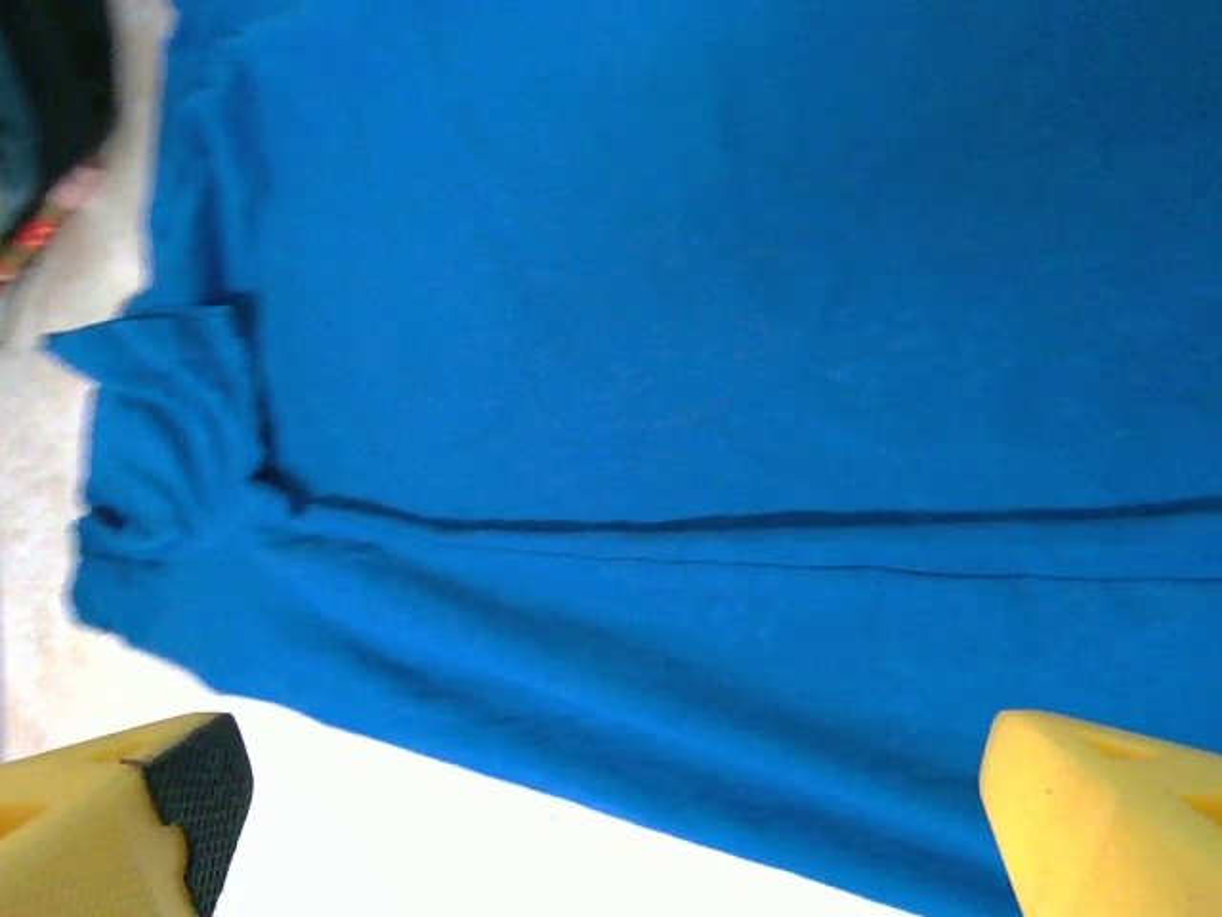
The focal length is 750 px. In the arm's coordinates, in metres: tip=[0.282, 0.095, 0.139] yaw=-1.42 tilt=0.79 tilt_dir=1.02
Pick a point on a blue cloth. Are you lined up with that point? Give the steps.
Blue cloth: pixel (669, 287)
Where the gripper would land if it went straight down: (911, 612)
Error right in the picture ≈ -0.071 m
Error up in the picture ≈ 0.095 m
Picture right, in the arm's axes = (cos(yaw), sin(yaw)) = (cos(-1.42), sin(-1.42)) = (0.150, -0.989)
Picture up, in the arm's axes = (-sin(yaw), cos(yaw)) = (0.989, 0.150)
Move = error right · picture right + error up · picture up = -0.071 · (0.150, -0.989) + 0.095 · (0.989, 0.150) = (0.083, 0.084) m
New position = tip + move = (0.282, 0.095) + (0.083, 0.084) = (0.365, 0.179) m
Distance to move = √(0.083² + 0.084²) = 0.118 m
Lined up (within 0.02 m)? 0.118 ≥ 0.02, so no
